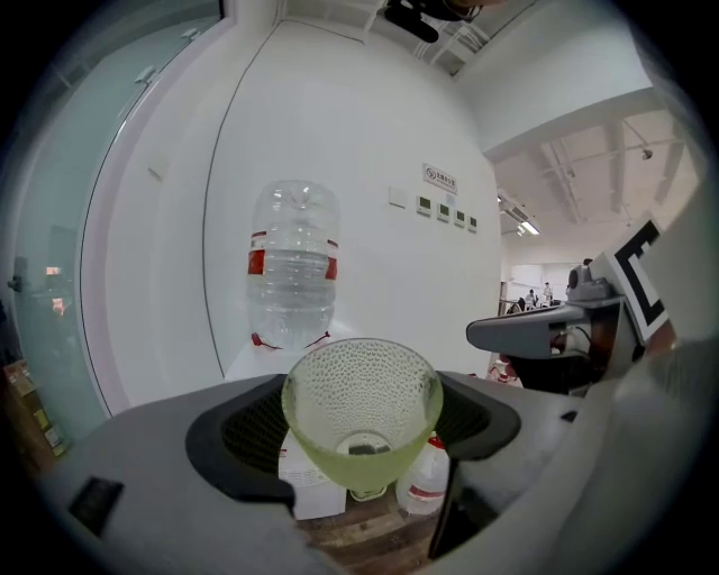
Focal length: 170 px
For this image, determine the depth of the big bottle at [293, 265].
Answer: 37 cm.
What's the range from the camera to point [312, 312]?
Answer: 40 cm.
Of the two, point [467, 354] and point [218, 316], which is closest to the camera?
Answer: Point [218, 316].
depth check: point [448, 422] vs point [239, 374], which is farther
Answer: Point [239, 374].
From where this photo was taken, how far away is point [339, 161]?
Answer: 62 cm.
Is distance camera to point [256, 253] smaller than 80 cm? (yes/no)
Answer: Yes.
